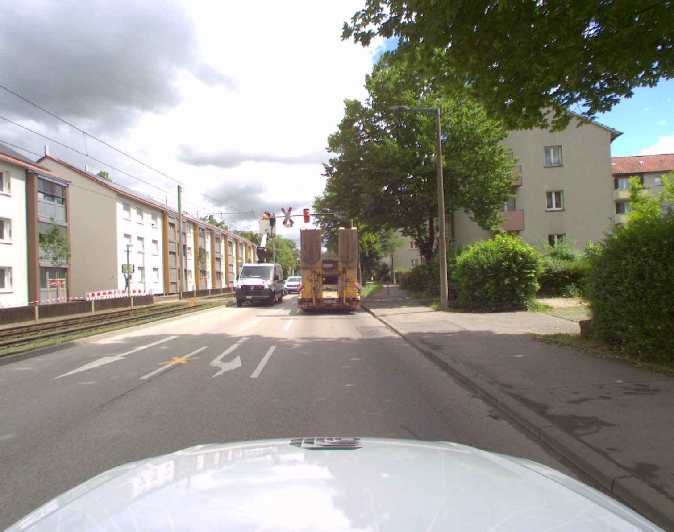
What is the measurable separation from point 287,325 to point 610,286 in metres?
9.15

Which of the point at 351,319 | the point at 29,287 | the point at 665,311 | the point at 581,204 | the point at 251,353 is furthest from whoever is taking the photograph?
the point at 581,204

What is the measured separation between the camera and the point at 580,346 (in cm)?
762

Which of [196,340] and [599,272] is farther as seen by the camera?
[196,340]

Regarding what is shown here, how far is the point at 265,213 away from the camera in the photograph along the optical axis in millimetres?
30662

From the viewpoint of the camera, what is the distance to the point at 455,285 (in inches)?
725

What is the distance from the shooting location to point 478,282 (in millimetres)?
16060

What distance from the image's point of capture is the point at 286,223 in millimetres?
31126

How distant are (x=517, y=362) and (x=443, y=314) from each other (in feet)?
27.4

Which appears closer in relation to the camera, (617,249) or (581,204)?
(617,249)

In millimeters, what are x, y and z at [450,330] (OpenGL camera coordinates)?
(2853, -1626, -11081)

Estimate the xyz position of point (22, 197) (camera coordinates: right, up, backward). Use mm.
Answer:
(-18022, 3843, -24029)

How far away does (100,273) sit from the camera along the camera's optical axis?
34.1 metres

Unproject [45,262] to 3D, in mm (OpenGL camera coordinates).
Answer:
(-17457, 180, -25167)

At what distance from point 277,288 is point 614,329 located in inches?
757

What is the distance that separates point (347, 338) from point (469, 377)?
485cm

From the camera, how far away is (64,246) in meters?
22.5

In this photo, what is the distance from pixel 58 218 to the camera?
2660cm

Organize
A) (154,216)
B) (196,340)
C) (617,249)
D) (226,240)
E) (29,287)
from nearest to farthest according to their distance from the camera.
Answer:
(617,249) < (196,340) < (29,287) < (154,216) < (226,240)

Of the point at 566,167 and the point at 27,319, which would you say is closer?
the point at 27,319

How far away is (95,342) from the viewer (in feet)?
33.7

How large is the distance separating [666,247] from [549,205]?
22191mm

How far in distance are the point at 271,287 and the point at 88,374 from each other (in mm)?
15620
